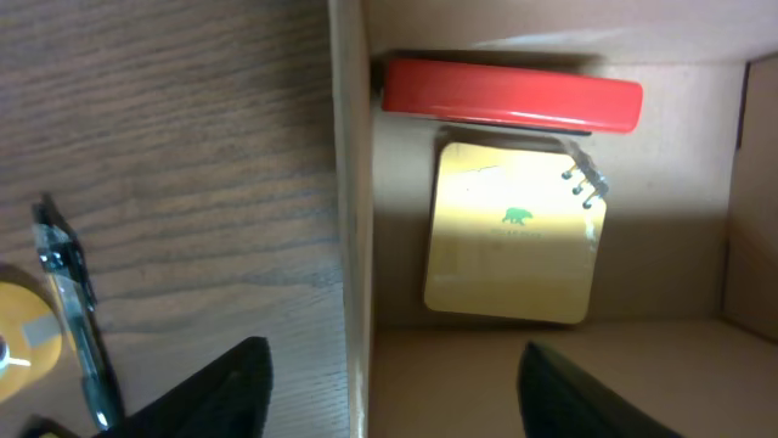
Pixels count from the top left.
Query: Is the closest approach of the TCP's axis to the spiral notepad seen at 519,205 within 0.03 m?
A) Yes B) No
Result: B) No
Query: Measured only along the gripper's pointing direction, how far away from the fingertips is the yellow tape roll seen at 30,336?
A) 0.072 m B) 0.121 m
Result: A) 0.072 m
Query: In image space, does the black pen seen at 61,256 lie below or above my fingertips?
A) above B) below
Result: A) above
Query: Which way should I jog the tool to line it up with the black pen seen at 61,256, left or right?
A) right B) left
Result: B) left
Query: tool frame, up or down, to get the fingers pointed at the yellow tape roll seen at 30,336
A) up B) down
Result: B) down
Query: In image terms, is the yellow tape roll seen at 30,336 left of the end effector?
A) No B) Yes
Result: B) Yes
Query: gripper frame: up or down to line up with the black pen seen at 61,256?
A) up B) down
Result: B) down
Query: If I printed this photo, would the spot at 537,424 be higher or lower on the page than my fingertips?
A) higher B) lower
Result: B) lower
